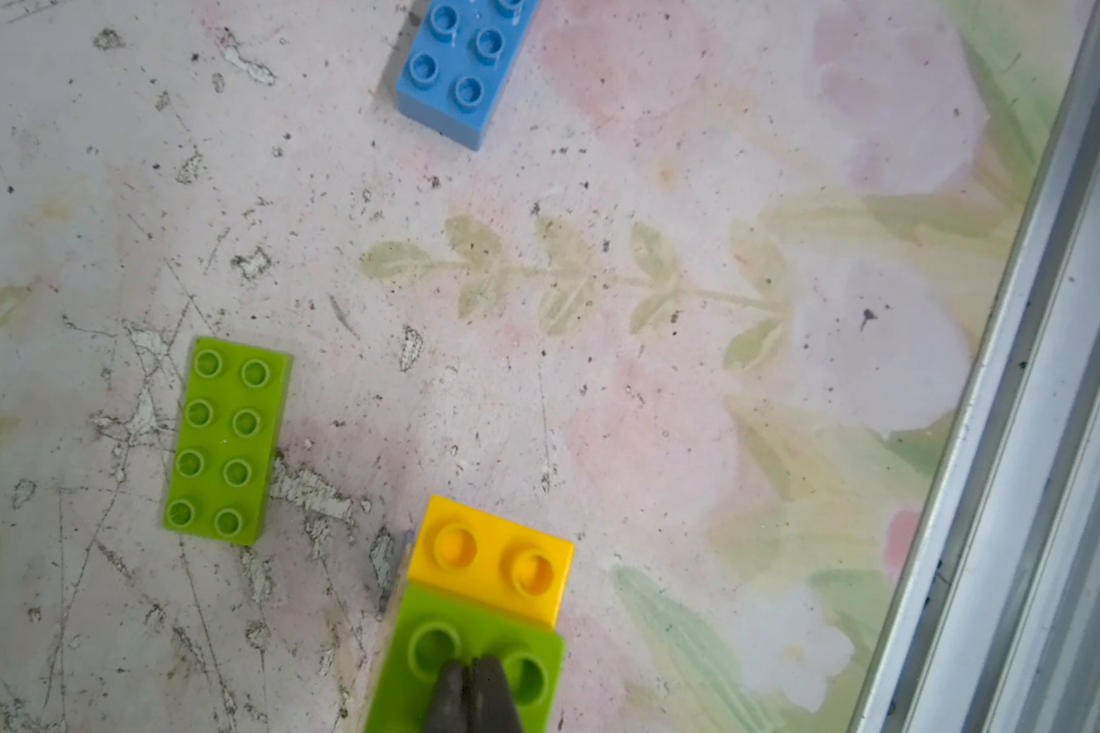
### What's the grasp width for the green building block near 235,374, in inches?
1.3

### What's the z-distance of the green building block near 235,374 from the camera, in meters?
0.193

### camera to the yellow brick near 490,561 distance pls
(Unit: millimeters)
112

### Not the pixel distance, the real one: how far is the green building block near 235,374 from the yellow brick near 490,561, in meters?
0.122

